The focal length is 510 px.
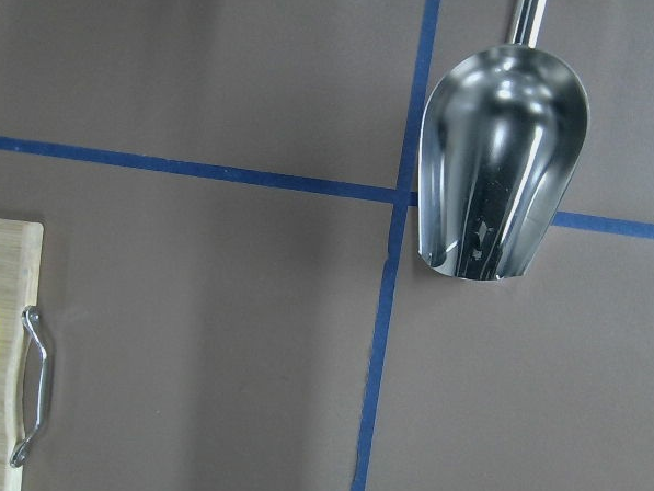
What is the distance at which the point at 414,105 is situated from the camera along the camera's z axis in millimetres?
350

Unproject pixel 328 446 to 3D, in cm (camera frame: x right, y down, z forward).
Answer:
(0.1, 14.3, 36.1)

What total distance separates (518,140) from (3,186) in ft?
1.208

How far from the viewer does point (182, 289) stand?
368mm

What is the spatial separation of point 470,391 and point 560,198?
0.142 m

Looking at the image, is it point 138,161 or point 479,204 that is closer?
point 479,204

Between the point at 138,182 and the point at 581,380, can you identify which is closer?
the point at 581,380

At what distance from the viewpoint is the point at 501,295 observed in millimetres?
348

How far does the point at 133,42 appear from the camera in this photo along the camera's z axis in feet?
1.204

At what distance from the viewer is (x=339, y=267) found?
35.8cm

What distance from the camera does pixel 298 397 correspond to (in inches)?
14.26

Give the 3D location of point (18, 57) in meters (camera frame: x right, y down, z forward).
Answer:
(-0.232, -0.141, 0.375)

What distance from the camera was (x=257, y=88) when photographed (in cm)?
36.0

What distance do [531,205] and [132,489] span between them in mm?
346

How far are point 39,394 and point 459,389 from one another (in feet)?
1.008

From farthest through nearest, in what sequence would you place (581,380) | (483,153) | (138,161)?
(138,161) > (581,380) > (483,153)

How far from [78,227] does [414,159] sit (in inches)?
9.86

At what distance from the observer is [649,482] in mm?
343

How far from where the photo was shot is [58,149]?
37.3cm

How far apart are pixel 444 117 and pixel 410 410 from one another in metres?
0.200

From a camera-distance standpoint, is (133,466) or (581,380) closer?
(581,380)

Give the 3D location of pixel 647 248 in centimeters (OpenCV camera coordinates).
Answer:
(21.4, 0.2, 33.9)

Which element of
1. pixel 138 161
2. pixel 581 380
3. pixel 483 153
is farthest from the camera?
pixel 138 161
